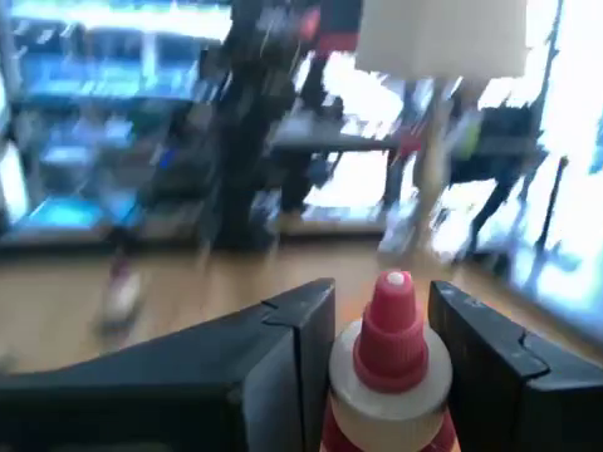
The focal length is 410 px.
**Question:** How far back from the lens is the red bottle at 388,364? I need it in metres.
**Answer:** 0.07

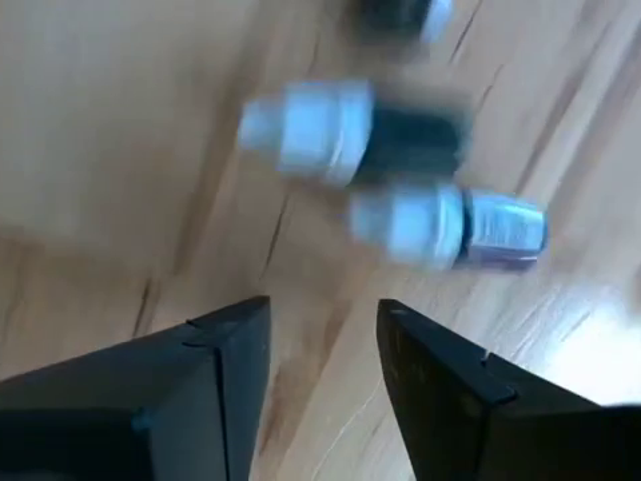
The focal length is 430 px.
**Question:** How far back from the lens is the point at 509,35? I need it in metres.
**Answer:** 0.11

